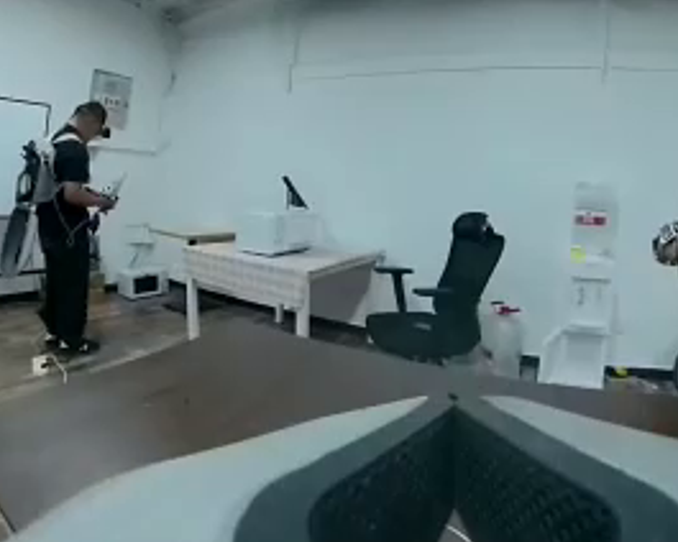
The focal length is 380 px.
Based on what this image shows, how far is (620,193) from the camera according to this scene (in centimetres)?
196.7

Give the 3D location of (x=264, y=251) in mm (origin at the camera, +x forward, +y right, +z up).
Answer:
(2397, -447, 111)

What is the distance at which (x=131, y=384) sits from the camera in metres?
0.831

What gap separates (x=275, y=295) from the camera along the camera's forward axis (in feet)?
7.308

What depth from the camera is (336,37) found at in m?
2.957

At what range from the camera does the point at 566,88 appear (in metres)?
2.063

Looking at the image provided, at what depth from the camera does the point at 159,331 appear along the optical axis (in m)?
3.205

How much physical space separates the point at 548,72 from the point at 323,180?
1920mm

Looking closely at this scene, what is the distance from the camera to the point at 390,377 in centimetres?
89.3

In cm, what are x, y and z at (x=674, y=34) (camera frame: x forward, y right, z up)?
(160.7, 213.8, 153.5)

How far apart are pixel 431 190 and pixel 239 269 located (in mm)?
1389

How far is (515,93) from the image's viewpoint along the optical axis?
2253 mm

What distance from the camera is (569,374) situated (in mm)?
2147

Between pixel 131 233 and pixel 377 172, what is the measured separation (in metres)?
2.923

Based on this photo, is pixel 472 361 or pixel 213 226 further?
pixel 213 226

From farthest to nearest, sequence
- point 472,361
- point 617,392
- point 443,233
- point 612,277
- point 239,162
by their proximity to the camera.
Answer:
point 239,162 > point 443,233 > point 472,361 > point 612,277 > point 617,392

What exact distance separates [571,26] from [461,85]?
905 mm

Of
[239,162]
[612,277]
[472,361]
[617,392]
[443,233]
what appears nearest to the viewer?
[617,392]

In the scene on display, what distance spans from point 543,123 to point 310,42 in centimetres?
214.4

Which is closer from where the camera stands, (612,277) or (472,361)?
(612,277)

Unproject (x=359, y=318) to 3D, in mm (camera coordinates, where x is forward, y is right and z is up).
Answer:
(3100, 154, -374)

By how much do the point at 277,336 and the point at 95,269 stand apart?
11.897 feet
